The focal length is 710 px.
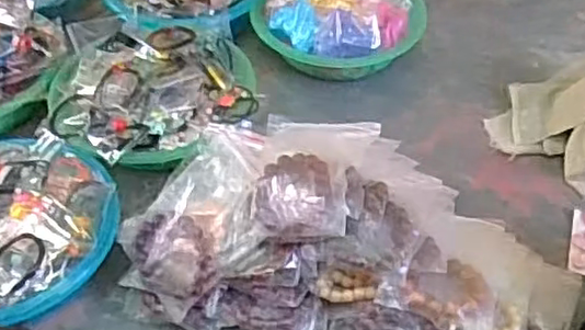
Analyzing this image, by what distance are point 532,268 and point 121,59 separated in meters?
0.528

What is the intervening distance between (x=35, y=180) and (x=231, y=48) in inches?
11.68

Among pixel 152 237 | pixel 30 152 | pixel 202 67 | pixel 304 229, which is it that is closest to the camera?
pixel 304 229

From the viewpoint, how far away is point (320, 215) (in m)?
0.640

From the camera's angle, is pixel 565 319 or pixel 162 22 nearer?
pixel 565 319

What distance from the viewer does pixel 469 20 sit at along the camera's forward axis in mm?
1097

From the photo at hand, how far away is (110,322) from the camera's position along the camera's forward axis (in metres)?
0.741

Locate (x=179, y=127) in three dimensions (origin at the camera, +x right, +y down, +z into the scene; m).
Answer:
(-0.130, -0.043, 0.833)

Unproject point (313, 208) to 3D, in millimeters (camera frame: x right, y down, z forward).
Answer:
(20, 40, 644)

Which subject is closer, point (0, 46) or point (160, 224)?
point (160, 224)

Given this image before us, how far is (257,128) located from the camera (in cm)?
83.1

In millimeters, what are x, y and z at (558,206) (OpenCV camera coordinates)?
(323, 51, 836)

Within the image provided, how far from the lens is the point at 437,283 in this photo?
2.140ft

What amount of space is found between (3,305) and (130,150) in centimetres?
21.5

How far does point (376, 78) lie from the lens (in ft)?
3.241

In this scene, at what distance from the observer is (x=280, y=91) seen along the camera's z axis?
3.149 feet

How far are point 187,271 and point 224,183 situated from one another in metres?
0.093

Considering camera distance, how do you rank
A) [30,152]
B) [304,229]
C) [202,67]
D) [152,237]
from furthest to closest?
1. [202,67]
2. [30,152]
3. [152,237]
4. [304,229]

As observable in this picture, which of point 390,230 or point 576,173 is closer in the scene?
point 390,230

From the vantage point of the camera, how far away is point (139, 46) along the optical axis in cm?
88.3

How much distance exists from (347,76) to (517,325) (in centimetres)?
40.6

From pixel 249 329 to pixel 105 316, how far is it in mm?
160

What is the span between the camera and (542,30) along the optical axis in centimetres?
107.7
